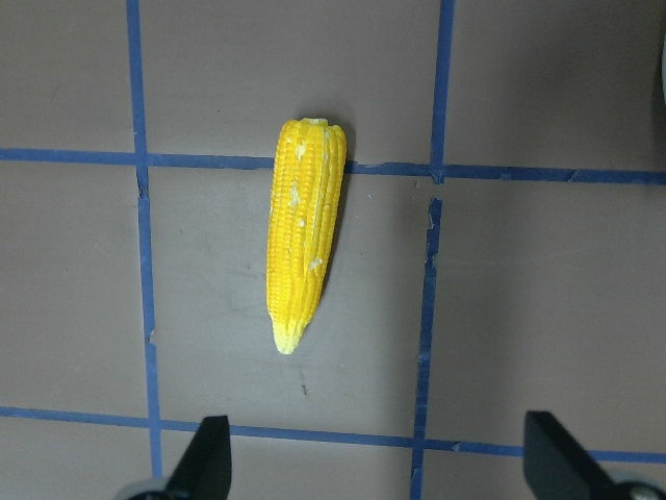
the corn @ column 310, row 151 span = 0.18 meters.
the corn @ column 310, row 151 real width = 0.05 meters.
